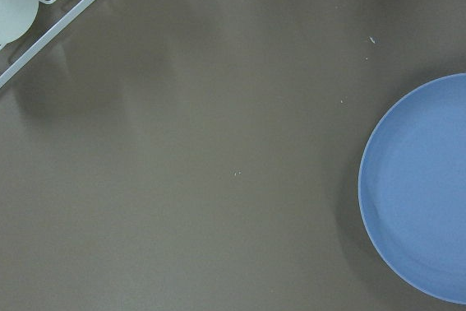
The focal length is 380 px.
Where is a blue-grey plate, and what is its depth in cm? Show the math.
Position in the image: (440, 187)
Edges: (431, 81), (431, 295)
Size in the image = 295 - 81 = 214 px
Actual size ≈ 21.3 cm
Distance = focal length · actual size / size in the image = 380 · 21.3 / 214 = 37.8 cm
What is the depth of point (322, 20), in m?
0.407
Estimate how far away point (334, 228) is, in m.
0.404
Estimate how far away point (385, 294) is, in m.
0.400
